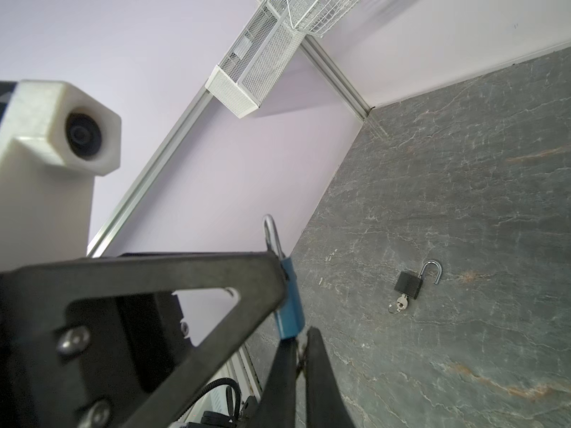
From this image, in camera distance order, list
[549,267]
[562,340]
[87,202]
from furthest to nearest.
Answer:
[549,267] → [562,340] → [87,202]

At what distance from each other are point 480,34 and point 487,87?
94 millimetres

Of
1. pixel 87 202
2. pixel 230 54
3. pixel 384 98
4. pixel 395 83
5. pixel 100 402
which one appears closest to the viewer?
pixel 100 402

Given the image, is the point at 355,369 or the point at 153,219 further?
the point at 153,219

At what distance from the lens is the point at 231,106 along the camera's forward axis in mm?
566

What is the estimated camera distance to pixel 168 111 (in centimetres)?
56.2

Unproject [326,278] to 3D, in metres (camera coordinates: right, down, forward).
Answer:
(0.087, 0.124, 0.497)

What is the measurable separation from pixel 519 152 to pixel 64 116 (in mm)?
467

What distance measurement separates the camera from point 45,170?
10.2 cm

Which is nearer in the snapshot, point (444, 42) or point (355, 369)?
point (355, 369)

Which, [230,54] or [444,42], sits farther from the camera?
[230,54]

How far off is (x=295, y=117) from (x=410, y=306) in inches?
21.15

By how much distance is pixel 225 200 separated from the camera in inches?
25.01

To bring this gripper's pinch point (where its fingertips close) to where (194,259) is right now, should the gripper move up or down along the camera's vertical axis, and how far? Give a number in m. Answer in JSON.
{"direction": "up", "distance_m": 0.032}

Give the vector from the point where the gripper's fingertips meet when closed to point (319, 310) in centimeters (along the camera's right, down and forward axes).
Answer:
(6.3, 12.9, 37.6)

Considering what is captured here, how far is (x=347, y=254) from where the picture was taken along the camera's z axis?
0.48 metres

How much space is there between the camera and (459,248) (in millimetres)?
317

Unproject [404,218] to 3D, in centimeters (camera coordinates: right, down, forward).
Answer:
(21.2, 0.7, 41.5)

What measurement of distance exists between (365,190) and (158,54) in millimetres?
545

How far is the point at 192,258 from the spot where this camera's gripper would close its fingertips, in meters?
0.05

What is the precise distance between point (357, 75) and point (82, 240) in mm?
733

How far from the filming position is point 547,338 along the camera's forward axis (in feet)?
0.71

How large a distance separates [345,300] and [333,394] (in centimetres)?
39.3

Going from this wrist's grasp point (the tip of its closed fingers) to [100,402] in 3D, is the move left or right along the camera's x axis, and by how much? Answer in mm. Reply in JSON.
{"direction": "left", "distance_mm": 61}

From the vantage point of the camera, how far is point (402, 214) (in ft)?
1.39

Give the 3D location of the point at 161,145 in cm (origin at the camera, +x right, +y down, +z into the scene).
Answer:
(-27.1, -14.2, 54.4)

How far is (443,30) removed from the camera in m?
0.44
